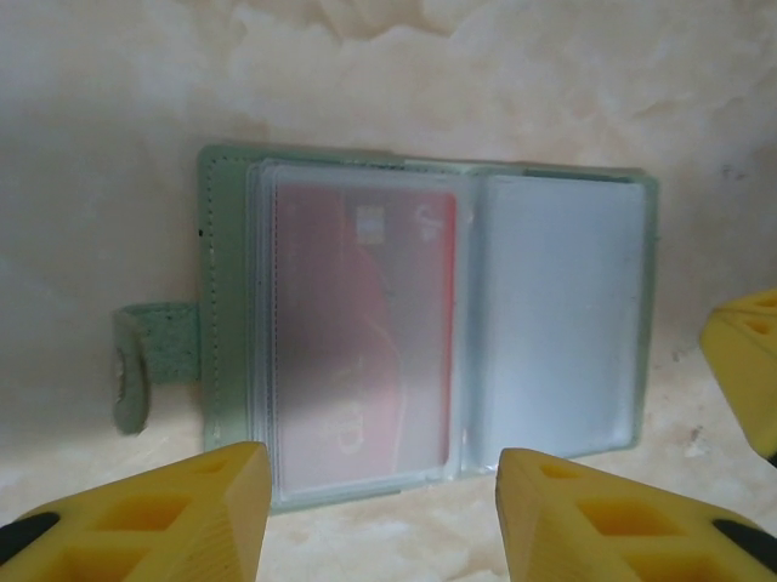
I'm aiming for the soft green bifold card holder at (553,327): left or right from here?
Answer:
right
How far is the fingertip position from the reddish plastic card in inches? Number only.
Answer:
2.0
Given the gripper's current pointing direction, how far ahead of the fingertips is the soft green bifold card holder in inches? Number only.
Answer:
2.8
